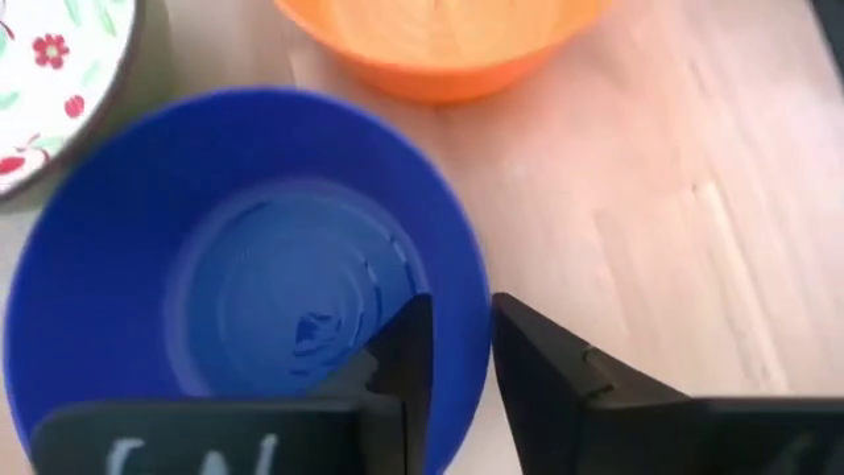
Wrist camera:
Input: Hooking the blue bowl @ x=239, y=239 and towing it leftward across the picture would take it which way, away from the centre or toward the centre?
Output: away from the centre
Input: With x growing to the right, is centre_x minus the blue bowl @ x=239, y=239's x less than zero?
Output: no
